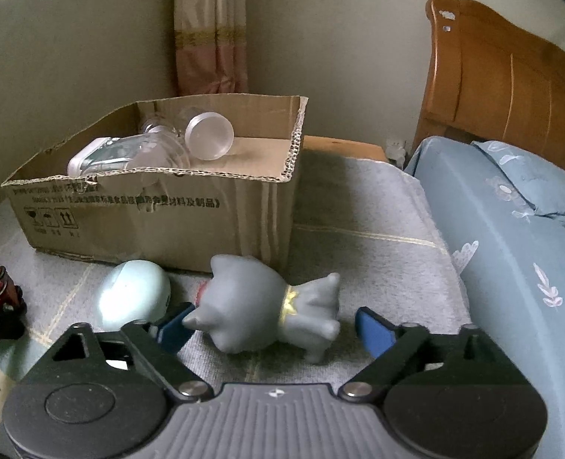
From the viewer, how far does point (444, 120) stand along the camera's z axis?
0.836 metres

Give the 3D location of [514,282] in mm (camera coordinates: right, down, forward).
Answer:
(408, 85, 354)

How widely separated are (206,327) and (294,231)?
13.2cm

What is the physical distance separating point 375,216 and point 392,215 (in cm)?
1.9

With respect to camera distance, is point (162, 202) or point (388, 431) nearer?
point (388, 431)

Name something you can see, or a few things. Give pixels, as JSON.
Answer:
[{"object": "curved wooden headboard", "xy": [502, 88]}]

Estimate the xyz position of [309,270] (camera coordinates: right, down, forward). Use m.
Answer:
(0.019, 0.029, 0.196)

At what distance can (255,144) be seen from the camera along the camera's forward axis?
13.54 inches

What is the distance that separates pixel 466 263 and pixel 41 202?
71.3 centimetres

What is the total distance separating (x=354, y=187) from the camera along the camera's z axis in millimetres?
294

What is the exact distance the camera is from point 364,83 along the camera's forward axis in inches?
39.07

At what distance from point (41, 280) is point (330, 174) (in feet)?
1.038

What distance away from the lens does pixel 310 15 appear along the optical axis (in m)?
0.847

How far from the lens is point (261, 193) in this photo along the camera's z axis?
0.138m

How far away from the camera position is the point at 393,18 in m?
0.794

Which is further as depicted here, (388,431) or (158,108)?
(158,108)

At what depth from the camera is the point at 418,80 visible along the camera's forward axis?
0.929m

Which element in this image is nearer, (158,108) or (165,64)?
(158,108)
